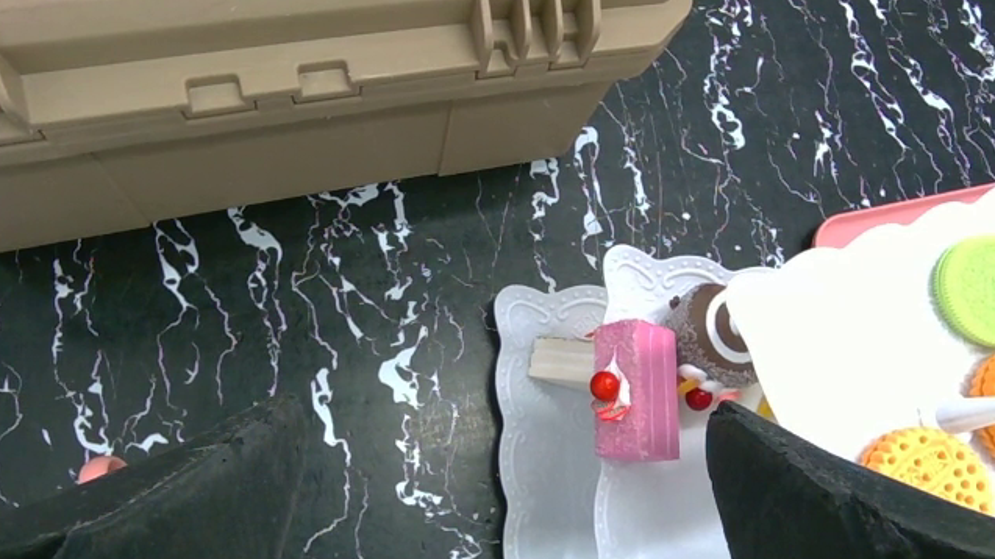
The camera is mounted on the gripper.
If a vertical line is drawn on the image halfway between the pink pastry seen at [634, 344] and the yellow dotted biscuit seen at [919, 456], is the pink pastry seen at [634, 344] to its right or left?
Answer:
left
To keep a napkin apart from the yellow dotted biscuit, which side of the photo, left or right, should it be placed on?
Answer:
left
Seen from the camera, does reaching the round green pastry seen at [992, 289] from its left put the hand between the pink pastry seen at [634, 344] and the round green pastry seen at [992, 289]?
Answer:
yes
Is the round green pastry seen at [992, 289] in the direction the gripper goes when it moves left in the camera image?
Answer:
no
